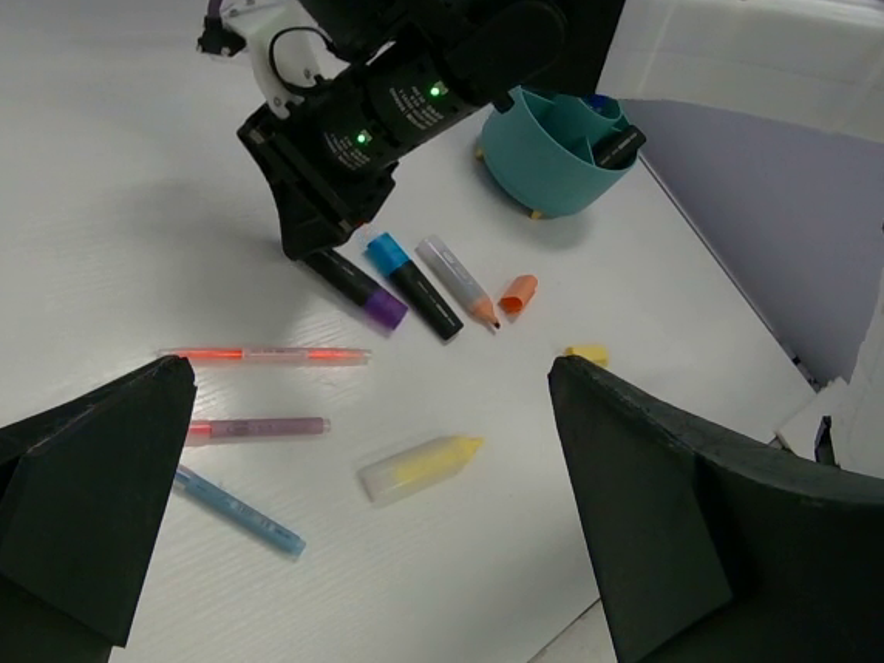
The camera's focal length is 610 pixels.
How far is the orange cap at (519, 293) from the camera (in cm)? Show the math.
True size ~ 4.3 cm
Opposite edges: (506, 313), (531, 275)
Size in pixels = sqrt((531 - 506)**2 + (313 - 275)**2) = 45 px
Distance = focal length * true size / size in pixels = 610 * 4.3 / 45 = 58.3 cm
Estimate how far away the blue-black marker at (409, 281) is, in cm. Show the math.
True size ~ 10.5 cm
Opposite edges: (372, 239), (456, 333)
Size in pixels = sqrt((456 - 372)**2 + (333 - 239)**2) = 126 px
Distance = focal length * true size / size in pixels = 610 * 10.5 / 126 = 50.8 cm
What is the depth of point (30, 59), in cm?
46.6
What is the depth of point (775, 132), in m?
0.733
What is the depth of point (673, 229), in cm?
75.5
